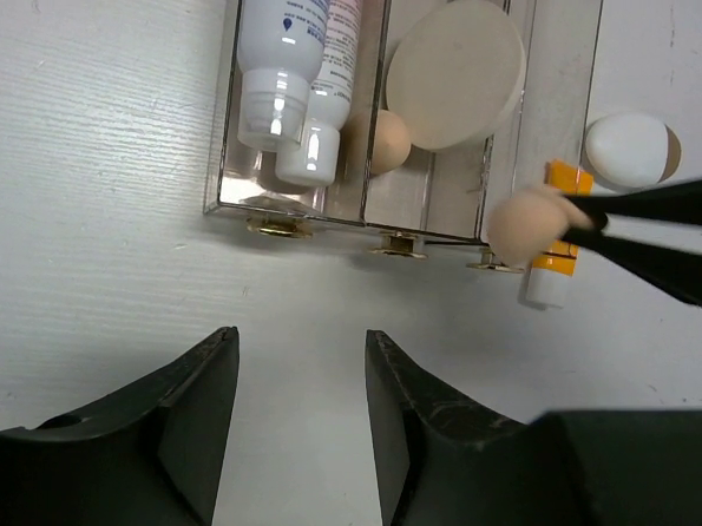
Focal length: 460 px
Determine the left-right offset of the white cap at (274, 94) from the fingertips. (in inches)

Roughly 0.6 inches left for the white cap at (274, 94).

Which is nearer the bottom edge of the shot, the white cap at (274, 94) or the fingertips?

The fingertips are nearer the bottom of the shot than the white cap at (274, 94).

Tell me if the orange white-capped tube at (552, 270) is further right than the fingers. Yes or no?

yes

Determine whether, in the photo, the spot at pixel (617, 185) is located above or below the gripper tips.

In the photo, the spot at pixel (617, 185) is above the gripper tips.

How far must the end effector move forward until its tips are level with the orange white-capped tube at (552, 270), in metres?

0.161 metres.

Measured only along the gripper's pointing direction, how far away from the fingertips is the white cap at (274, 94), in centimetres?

The white cap at (274, 94) is 12.9 centimetres ahead.

